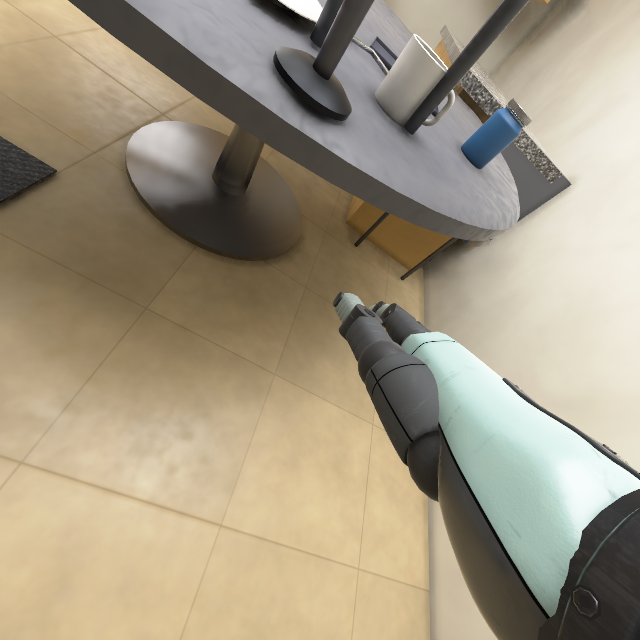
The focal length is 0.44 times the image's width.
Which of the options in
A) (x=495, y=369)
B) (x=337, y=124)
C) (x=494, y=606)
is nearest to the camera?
(x=494, y=606)

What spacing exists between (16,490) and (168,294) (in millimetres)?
574

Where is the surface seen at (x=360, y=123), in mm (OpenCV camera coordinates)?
(57, -278, 429)

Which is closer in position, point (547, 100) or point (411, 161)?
point (411, 161)

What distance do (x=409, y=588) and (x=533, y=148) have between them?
1733 mm

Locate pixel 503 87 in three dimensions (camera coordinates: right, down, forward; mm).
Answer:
(1501, -1901, 2475)

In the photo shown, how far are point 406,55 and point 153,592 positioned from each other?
1.118 meters

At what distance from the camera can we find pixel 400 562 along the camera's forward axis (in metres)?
0.984

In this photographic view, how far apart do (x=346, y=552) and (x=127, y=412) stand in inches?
29.25

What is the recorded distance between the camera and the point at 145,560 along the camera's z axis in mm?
660

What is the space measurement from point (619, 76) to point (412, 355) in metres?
2.267

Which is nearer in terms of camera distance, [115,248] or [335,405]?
[115,248]

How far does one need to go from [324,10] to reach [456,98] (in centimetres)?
98.4

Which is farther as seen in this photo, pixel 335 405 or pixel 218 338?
pixel 335 405

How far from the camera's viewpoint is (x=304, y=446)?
98.8 centimetres

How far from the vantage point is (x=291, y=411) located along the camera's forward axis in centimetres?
102.1

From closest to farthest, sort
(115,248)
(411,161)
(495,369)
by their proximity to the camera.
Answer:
(411,161)
(115,248)
(495,369)

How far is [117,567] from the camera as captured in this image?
632 mm

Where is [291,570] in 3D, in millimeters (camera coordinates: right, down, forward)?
(-76, 665, 804)

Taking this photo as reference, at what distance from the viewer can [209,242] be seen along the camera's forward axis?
44.52 inches

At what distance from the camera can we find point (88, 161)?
1.040 m

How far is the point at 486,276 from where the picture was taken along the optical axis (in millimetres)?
1519

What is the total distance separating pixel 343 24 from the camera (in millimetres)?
322
